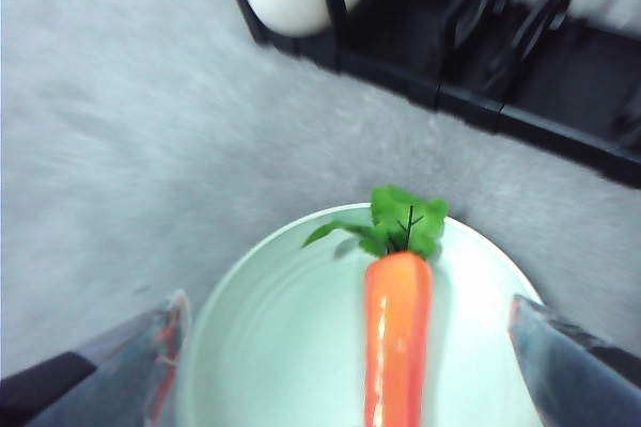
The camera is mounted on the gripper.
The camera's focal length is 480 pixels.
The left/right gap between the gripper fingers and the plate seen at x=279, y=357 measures 41 mm to the left.
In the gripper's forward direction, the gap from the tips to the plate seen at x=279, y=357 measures 117 mm.
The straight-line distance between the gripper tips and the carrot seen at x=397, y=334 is 114 mm.
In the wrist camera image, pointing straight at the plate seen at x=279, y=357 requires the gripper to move down.
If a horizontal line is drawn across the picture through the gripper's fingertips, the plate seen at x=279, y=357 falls below it.
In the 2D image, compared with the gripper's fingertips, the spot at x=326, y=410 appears lower.
